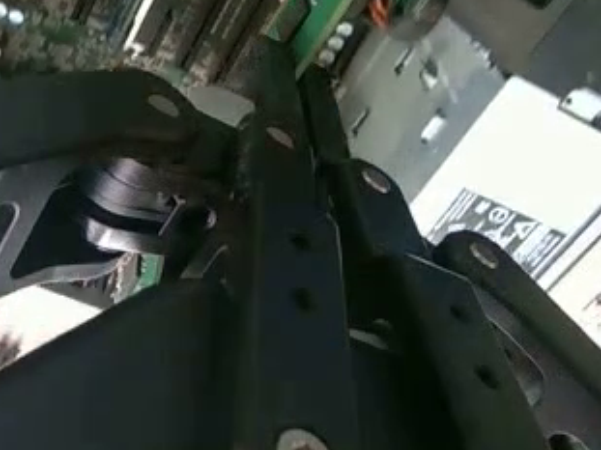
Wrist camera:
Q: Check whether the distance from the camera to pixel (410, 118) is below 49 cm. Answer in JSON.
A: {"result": true}
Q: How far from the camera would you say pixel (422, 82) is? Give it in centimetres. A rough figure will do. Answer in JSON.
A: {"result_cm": 34}
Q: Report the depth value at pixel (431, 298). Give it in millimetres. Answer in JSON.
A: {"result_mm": 100}
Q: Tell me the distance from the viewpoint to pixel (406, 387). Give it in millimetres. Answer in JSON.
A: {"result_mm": 94}
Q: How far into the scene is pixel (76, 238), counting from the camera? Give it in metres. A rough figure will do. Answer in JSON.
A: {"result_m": 0.11}
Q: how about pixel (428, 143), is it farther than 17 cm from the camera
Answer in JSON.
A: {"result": true}
